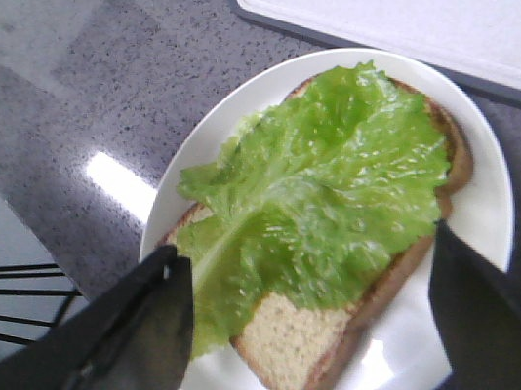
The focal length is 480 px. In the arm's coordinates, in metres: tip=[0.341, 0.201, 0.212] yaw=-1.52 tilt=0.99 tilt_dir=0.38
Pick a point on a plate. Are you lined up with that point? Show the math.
Plate: at (400, 355)
Going straight down, the gripper lands at: (419, 339)
Offset right in the image ≈ -0.008 m
Offset up in the image ≈ -0.006 m
Image right, in the arm's axes = (cos(yaw), sin(yaw)) = (cos(-1.52), sin(-1.52)) = (0.051, -0.999)
Image up, in the arm's axes = (-sin(yaw), cos(yaw)) = (0.999, 0.051)
Move = offset right × image right + offset up × image up = -0.008 × (0.051, -0.999) + (-0.006) × (0.999, 0.051) = (-0.006, 0.008) m
New position = tip + move = (0.341, 0.201) + (-0.006, 0.008) = (0.335, 0.209) m
Distance to move = √((-0.006)² + 0.008²) = 0.010 m
Lined up (within 0.02 m)? 0.010 < 0.02, so yes
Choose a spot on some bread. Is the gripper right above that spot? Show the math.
Bread: at (296, 348)
Going straight down, the gripper lands at: (419, 339)
Offset right in the image ≈ -0.046 m
Offset up in the image ≈ -0.002 m
Image right, in the arm's axes = (cos(yaw), sin(yaw)) = (cos(-1.52), sin(-1.52)) = (0.051, -0.999)
Image up, in the arm's axes = (-sin(yaw), cos(yaw)) = (0.999, 0.051)
Move = offset right × image right + offset up × image up = -0.046 × (0.051, -0.999) + (-0.002) × (0.999, 0.051) = (-0.004, 0.046) m
New position = tip + move = (0.341, 0.201) + (-0.004, 0.046) = (0.337, 0.247) m
Distance to move = √((-0.004)² + 0.046²) = 0.046 m
Lined up (within 0.02 m)? 0.046 ≥ 0.02, so no
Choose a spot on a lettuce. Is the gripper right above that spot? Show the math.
Lettuce: at (319, 192)
Going straight down, the gripper lands at: (419, 339)
Offset right in the image ≈ -0.025 m
Offset up in the image ≈ 0.054 m
Image right, in the arm's axes = (cos(yaw), sin(yaw)) = (cos(-1.52), sin(-1.52)) = (0.051, -0.999)
Image up, in the arm's axes = (-sin(yaw), cos(yaw)) = (0.999, 0.051)
Move = offset right × image right + offset up × image up = -0.025 × (0.051, -0.999) + 0.054 × (0.999, 0.051) = (0.053, 0.028) m
New position = tip + move = (0.341, 0.201) + (0.053, 0.028) = (0.394, 0.229) m
Distance to move = √(0.053² + 0.028²) = 0.060 m
Lined up (within 0.02 m)? 0.060 ≥ 0.02, so no
